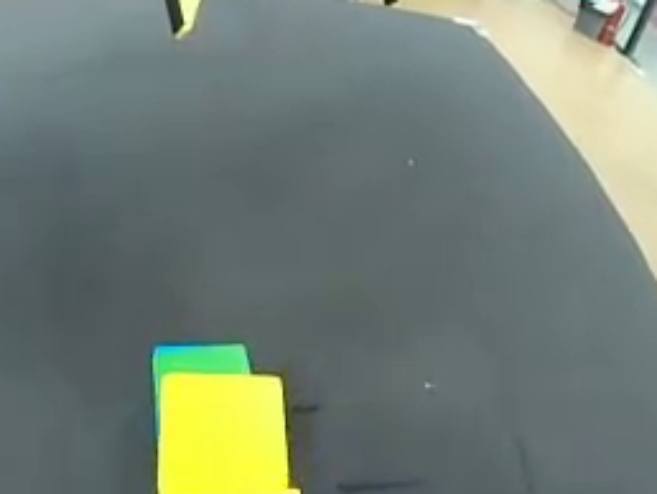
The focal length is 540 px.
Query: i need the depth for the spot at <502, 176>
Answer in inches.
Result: 15.1
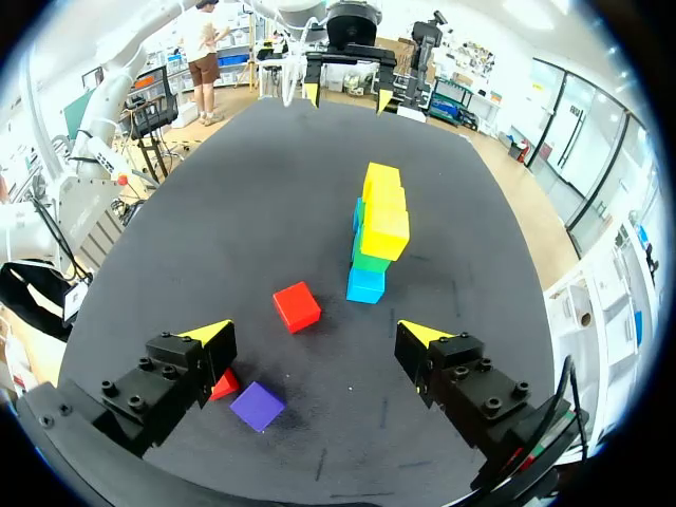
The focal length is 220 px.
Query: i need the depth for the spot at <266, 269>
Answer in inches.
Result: 9.0
